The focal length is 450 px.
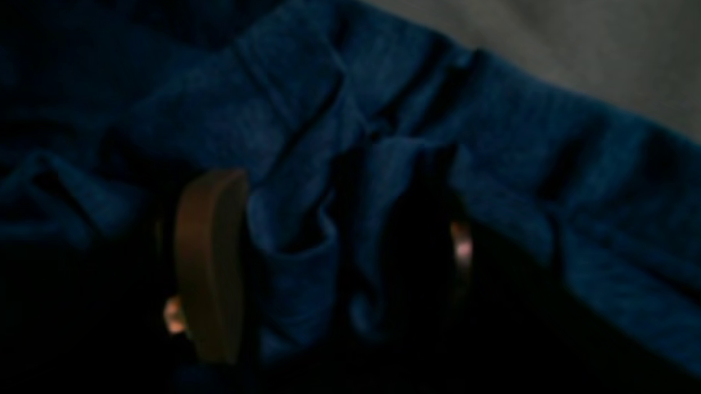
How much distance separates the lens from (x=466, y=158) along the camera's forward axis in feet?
0.350

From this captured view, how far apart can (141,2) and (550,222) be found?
140mm

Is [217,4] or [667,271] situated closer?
[667,271]

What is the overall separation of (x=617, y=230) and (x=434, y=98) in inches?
2.00

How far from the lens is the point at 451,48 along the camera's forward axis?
0.395 ft

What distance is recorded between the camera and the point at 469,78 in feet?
0.371

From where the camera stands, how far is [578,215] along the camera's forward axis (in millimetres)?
102

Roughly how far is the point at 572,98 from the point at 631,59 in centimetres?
2.1

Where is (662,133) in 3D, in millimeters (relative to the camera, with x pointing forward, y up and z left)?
(104, 14, -68)

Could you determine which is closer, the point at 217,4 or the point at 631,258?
the point at 631,258

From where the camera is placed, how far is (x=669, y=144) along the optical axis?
0.103 metres

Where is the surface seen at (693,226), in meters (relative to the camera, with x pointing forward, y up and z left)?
(0.096, -0.006, -0.070)

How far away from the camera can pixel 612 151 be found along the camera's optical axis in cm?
10.1

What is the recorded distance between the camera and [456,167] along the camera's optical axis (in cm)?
10.5

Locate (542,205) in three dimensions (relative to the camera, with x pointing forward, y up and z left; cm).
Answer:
(10.4, -0.2, -4.3)

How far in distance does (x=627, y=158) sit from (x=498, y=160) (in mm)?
26

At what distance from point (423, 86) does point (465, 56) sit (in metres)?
0.014

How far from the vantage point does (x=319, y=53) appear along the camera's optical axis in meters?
0.120

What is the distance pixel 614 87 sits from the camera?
11.4 centimetres

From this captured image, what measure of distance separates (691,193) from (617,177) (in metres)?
0.014
